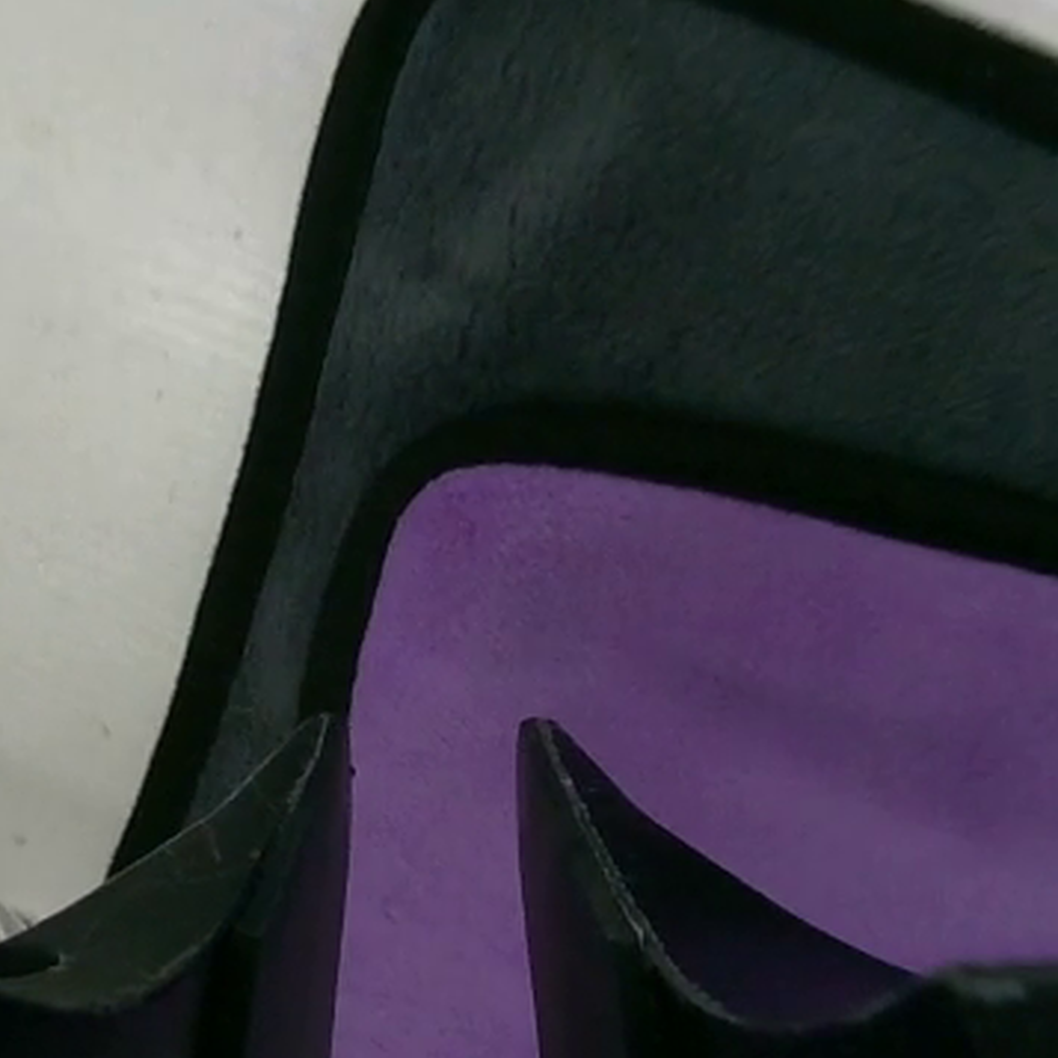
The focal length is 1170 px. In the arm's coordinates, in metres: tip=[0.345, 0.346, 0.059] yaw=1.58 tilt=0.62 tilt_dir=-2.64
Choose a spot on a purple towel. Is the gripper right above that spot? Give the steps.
Purple towel: pixel (961, 757)
Where the gripper would land: (526, 622)
Offset right in the image ≈ 0.068 m
Offset up in the image ≈ -0.015 m
Image right, in the arm's axes = (cos(yaw), sin(yaw)) = (cos(1.58), sin(1.58)) = (-0.009, 1.000)
Image up, in the arm's axes = (-sin(yaw), cos(yaw)) = (-1.000, -0.009)
Move = offset right × image right + offset up × image up = 0.068 × (-0.009, 1.000) + (-0.015) × (-1.000, -0.009) = (0.014, 0.068) m
New position = tip + move = (0.345, 0.346) + (0.014, 0.068) = (0.359, 0.414) m
Length of the move = √(0.014² + 0.068²) = 0.069 m
Lined up (within 0.02 m)? 0.069 ≥ 0.02, so no
